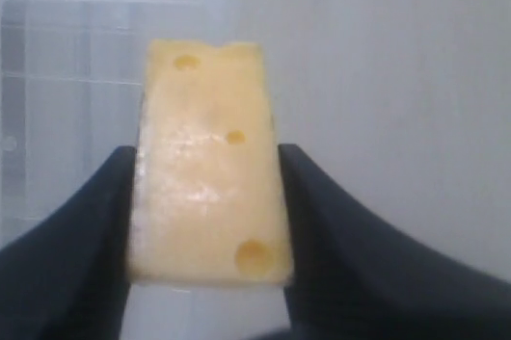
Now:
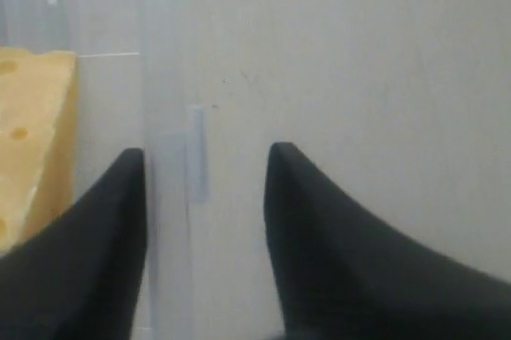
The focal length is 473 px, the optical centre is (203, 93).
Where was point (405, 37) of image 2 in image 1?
[421, 80]
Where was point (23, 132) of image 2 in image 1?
moved
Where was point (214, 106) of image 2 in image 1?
hidden
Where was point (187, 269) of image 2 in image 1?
hidden
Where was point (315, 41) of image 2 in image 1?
[342, 76]
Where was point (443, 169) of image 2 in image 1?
[444, 197]
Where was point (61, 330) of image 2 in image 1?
on the gripper
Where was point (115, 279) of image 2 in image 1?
on the gripper
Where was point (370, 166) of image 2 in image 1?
[381, 188]
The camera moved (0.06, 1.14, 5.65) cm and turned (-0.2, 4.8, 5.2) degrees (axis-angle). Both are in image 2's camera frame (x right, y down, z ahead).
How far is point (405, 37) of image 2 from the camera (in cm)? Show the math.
Match in image 1: (421, 80)
Lens distortion: small
With the camera's turn undone = (421, 80) rotated by (0.2, -4.8, -5.2) degrees = (373, 62)
Shift in x = 373 - 405 = -32 px
Pixels from centre = 373 - 203 = 170 px
Depth = (focal length * move right - pixels from centre * move ahead) / shift = (473 * 0.06 - 170 * 5.65) / (-32) = (28.38 - 960.5) / (-32) = -932.12 / (-32) = 29.1 cm
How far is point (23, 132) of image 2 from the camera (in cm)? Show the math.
Match in image 1: it moved, so can't triangulate
Depth by eye ~ 14.2 cm
